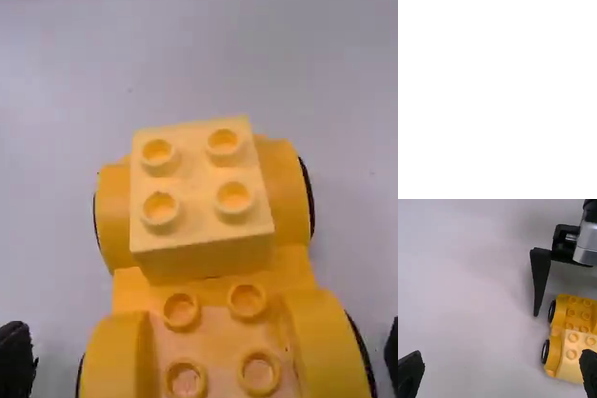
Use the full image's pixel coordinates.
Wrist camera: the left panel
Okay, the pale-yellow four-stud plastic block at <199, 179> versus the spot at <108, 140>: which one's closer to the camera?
The pale-yellow four-stud plastic block at <199, 179>
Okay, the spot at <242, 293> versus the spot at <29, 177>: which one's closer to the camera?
The spot at <242, 293>
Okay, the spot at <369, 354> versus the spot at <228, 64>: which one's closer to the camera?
The spot at <369, 354>
